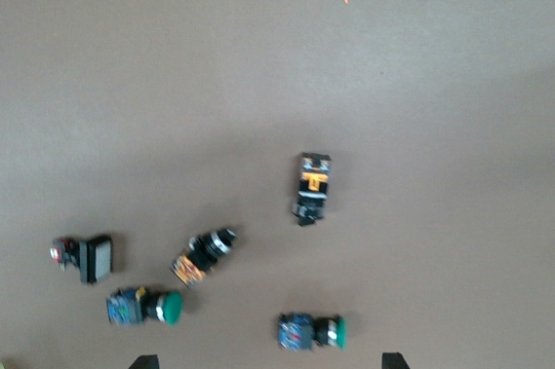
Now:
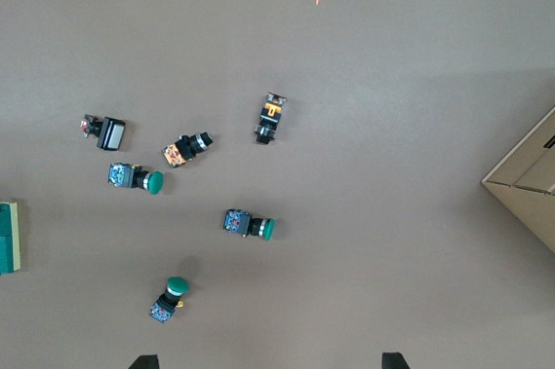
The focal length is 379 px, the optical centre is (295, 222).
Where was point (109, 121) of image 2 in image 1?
[88, 245]
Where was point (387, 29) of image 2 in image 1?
[461, 13]
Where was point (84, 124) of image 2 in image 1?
[56, 254]
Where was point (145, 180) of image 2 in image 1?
[159, 309]
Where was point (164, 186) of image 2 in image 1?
[184, 307]
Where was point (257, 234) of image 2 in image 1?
[327, 343]
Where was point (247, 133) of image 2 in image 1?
[281, 213]
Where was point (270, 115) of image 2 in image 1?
[313, 189]
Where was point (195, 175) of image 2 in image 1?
[223, 282]
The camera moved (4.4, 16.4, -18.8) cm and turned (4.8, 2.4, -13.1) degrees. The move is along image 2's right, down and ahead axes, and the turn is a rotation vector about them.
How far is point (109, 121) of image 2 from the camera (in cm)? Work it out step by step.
Match in image 1: (88, 245)
Lens distortion: small
Corrected for the turn = (88, 245) rotated by (-4.8, -2.4, 13.1) degrees = (63, 227)
Disparity in y = 227 - 121 = 106 px
Pixels from centre = 227 - 222 = 5 px
Depth = (focal length * move down - pixels from centre * move ahead) / disparity = (379 * 16.4 - 5 * (-18.8)) / 106 = (6215.6 - (-94)) / 106 = 6309.6 / 106 = 59.5 cm
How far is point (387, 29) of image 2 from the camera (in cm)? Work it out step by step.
Match in image 1: (461, 13)
Lens distortion: small
Corrected for the turn = (461, 13) rotated by (-4.8, -2.4, 13.1) degrees = (474, 94)
Disparity in x = 474 - 387 = 87 px
Pixels from centre = 474 - 295 = 179 px
Depth = (focal length * move right - pixels from centre * move ahead) / disparity = (379 * 4.4 - 179 * (-18.8)) / 87 = (1667.6 - (-3365.2)) / 87 = 5032.8 / 87 = 57.8 cm
